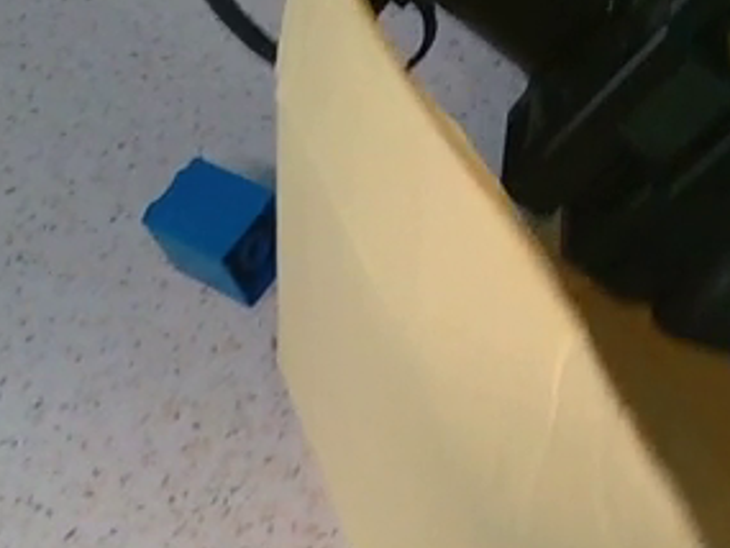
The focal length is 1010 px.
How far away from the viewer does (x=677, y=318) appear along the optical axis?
180mm

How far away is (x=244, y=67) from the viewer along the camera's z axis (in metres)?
0.43

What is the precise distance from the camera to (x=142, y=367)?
361 mm

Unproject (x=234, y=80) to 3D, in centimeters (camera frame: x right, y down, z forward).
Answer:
(-5.4, -8.0, 43.2)

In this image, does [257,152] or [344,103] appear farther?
[257,152]

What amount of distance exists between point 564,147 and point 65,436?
0.24 m

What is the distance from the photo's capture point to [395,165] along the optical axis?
0.564 ft

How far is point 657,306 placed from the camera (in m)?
0.18

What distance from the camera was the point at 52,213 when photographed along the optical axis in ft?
1.36

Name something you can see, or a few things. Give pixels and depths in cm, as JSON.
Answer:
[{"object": "blue cube", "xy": [213, 226], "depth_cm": 34.9}]

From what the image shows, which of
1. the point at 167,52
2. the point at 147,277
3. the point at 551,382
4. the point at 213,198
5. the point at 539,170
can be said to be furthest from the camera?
the point at 167,52

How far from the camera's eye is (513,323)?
0.14m

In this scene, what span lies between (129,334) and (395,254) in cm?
21.5

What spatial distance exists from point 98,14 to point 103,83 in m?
0.05

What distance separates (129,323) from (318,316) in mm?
161

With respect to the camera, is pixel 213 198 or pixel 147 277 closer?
pixel 213 198

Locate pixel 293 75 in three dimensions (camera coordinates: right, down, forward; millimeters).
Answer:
(-14, -40, 208)

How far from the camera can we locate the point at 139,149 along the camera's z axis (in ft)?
1.39
